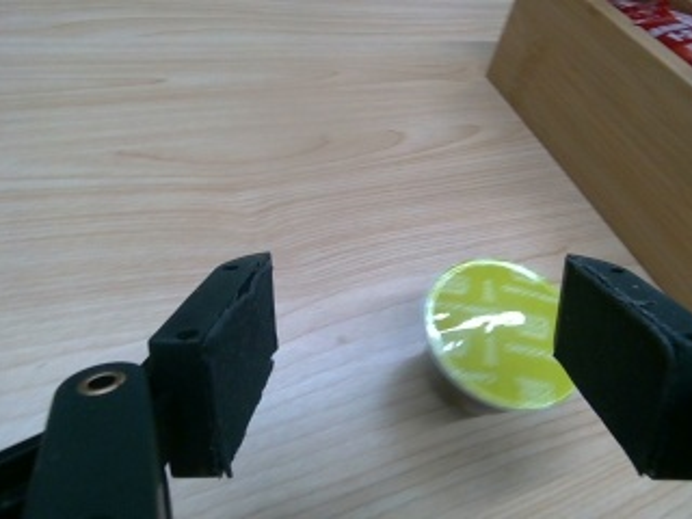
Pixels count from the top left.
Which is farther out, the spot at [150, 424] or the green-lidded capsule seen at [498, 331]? green-lidded capsule seen at [498, 331]
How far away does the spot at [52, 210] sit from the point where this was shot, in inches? 7.6
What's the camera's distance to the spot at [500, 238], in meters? 0.219
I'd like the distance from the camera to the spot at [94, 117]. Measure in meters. 0.231
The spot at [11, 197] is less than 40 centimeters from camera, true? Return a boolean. True
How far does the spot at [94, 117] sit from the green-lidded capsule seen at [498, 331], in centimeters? 21.0
